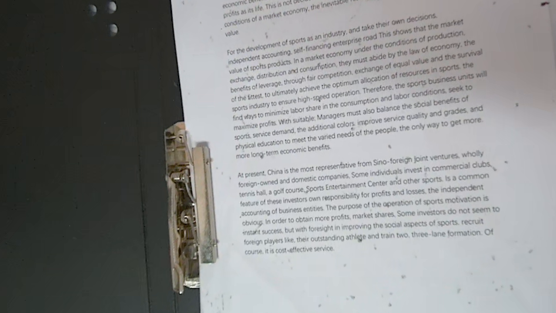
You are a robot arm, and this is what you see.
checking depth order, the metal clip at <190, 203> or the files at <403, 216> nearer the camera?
The files.
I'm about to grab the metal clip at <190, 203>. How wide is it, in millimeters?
30 millimeters.
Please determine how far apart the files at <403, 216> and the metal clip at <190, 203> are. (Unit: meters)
0.132 meters.
